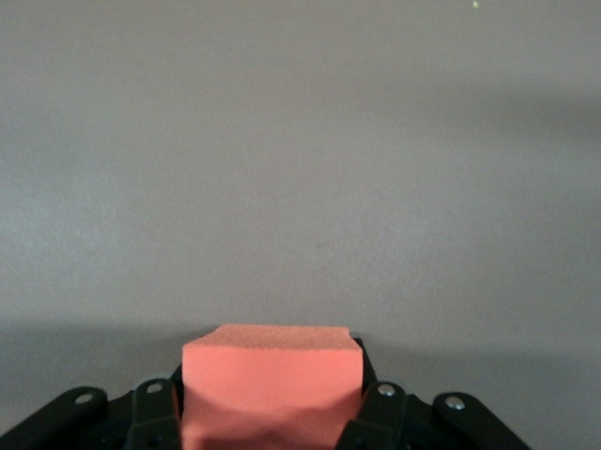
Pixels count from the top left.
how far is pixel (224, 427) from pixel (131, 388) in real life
The vector from pixel (131, 388) to pixel (224, 427) has a length of 79 mm.
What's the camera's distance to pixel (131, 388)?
Pixel (131, 388) appears at a camera distance of 174 mm.
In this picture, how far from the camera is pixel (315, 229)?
The distance from the camera to pixel (315, 229) comes out to 197 mm.
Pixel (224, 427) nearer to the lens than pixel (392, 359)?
Yes
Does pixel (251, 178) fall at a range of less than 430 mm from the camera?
Yes
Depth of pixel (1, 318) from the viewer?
In camera coordinates, pixel (1, 318) has a depth of 173 mm.
